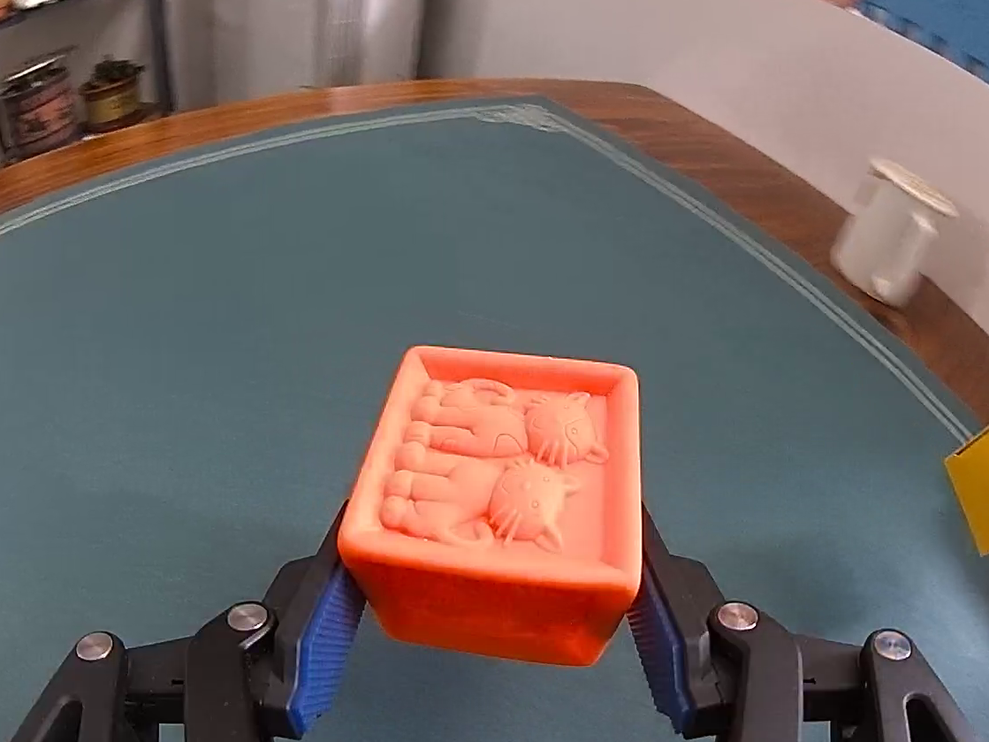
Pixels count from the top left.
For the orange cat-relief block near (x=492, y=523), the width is 2.0 inches.
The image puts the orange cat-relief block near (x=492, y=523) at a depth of 3.6 inches.
